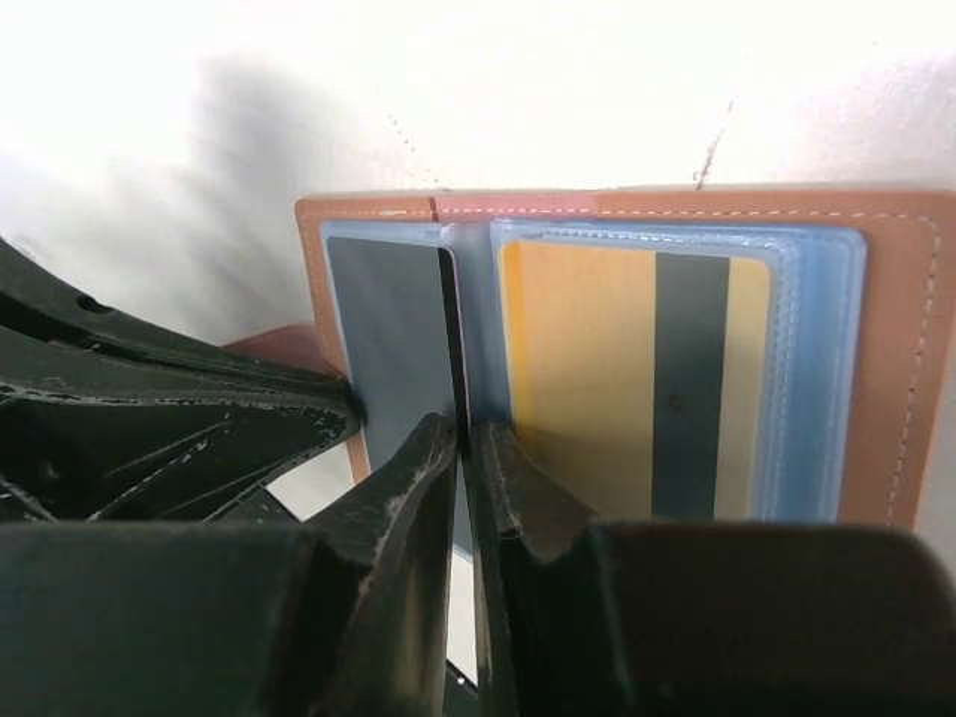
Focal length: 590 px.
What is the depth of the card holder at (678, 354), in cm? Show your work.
Physical span ≈ 6.6 cm
Edges: (507, 367), (852, 374)
Apparent span = sqrt((852 - 507)^2 + (374 - 367)^2) = 345 px
Depth = focal length * physical span / apparent span = 590 * 6.6 / 345 = 11.3 cm
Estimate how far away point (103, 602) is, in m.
0.030
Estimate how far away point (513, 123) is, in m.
0.122
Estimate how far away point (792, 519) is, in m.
0.103
